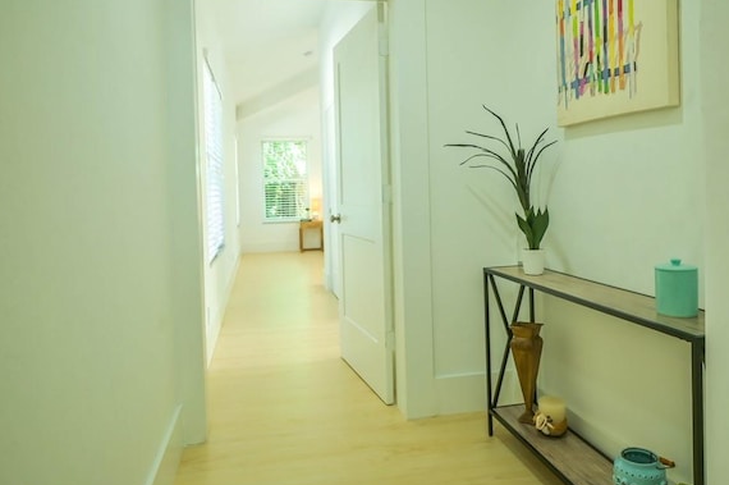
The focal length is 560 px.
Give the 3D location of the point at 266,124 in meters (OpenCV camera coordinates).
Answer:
(-1.92, -2.32, 11.02)

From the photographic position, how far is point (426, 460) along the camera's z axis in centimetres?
226

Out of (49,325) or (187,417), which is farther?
(187,417)

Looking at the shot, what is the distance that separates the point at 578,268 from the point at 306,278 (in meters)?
5.47

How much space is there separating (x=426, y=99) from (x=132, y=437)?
185 cm

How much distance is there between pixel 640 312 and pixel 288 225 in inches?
400

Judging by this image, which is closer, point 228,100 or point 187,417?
point 187,417

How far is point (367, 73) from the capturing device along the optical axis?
295cm

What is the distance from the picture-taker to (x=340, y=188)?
366 cm

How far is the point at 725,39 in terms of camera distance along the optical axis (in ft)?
3.22

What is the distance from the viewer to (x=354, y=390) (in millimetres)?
3093

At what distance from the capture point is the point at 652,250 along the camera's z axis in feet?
5.97

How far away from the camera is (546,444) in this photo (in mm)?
2086

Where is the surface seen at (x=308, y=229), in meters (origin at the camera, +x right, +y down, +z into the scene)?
(-1.12, -0.26, 11.25)

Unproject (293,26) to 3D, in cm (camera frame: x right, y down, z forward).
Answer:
(-74, -227, 586)

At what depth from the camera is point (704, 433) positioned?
4.57 ft

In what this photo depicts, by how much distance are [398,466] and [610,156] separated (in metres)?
1.44

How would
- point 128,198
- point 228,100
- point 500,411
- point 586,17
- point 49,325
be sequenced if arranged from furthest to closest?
1. point 228,100
2. point 500,411
3. point 586,17
4. point 128,198
5. point 49,325

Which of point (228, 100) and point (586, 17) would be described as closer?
point (586, 17)

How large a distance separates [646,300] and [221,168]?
5.06 m

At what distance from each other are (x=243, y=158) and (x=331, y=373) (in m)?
8.24

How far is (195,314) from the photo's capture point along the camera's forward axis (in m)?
2.46

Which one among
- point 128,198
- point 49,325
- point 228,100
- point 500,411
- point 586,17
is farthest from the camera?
point 228,100
